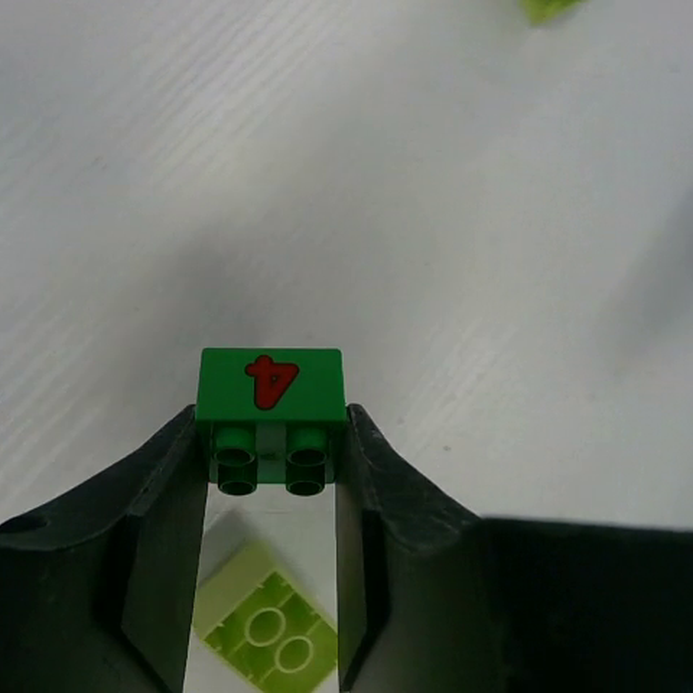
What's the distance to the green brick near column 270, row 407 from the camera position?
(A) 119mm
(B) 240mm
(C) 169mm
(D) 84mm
A
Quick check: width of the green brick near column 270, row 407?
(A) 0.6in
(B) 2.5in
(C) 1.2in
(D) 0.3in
C
